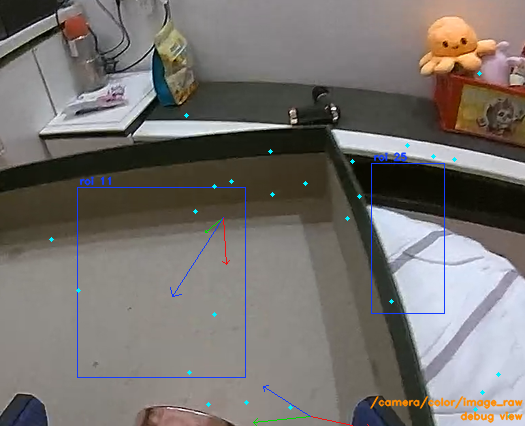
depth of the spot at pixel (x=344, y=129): 101.7 centimetres.
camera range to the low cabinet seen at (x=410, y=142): 96.9 centimetres.
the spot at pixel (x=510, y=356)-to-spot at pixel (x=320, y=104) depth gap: 86.4 centimetres.
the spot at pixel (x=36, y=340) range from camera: 20.8 centimetres.
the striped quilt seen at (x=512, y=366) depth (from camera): 18.5 centimetres.
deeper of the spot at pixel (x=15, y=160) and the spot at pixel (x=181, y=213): The spot at pixel (x=15, y=160).
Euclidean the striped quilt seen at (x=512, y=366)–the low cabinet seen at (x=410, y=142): 85.2 centimetres.
